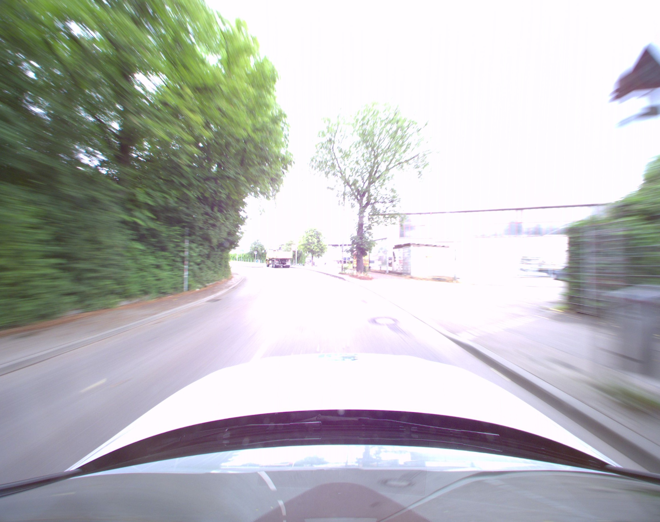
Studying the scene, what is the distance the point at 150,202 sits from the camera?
353 inches

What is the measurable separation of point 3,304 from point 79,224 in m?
2.34

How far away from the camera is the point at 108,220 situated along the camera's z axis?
7.27 metres

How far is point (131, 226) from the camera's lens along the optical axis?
931cm

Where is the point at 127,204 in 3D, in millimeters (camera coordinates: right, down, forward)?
(-7486, -1979, 8918)

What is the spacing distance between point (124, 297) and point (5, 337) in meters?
3.68

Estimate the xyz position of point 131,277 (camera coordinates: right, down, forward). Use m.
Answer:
(-7.14, 0.62, 8.68)

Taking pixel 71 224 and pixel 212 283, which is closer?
pixel 71 224

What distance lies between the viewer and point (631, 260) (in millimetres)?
5397

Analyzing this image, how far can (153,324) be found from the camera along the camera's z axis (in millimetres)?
6286

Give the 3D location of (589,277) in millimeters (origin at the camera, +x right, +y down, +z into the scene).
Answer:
(6527, 444, 6319)

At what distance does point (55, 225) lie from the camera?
638 centimetres

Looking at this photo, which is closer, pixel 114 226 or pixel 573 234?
pixel 573 234

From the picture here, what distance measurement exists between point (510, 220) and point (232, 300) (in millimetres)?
40343

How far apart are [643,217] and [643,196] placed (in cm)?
78

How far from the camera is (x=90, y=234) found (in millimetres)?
6903

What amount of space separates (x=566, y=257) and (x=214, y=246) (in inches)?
681

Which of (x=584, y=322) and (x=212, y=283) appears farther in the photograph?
(x=212, y=283)

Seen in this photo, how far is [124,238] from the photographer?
29.0ft

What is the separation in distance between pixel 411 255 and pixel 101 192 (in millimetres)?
17173

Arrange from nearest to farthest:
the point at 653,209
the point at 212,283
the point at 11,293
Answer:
the point at 11,293 < the point at 653,209 < the point at 212,283

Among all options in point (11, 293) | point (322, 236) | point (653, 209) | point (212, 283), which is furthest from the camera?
point (322, 236)

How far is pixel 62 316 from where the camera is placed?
6.23m
